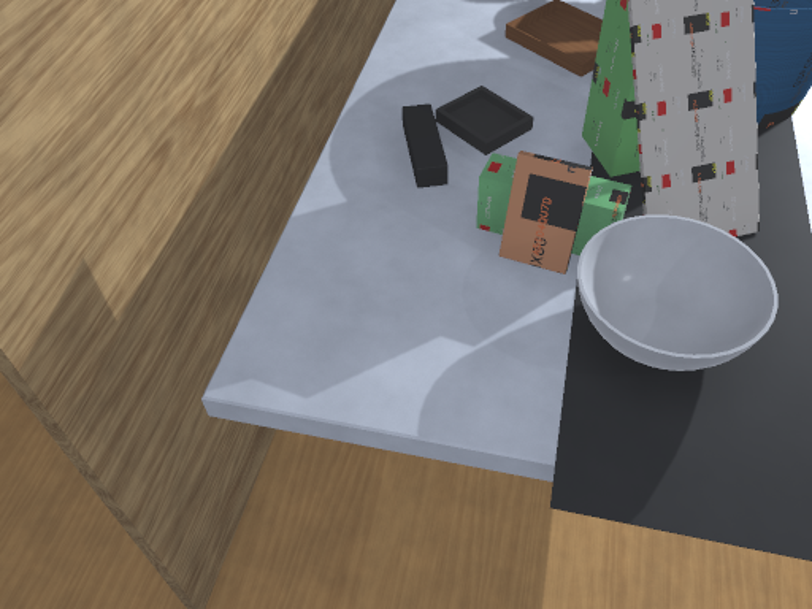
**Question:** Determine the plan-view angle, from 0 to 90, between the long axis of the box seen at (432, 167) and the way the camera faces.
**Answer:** 6 deg

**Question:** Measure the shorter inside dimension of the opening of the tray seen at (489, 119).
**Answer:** 5.8 centimetres

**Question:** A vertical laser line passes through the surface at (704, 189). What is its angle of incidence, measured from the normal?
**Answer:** 57 deg

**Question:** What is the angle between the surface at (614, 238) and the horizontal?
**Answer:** 73 deg

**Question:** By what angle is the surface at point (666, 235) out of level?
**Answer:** 70 deg

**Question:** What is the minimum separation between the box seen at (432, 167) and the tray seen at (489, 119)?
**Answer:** 0.6 centimetres

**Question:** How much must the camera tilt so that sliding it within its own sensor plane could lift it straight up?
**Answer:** 49 deg

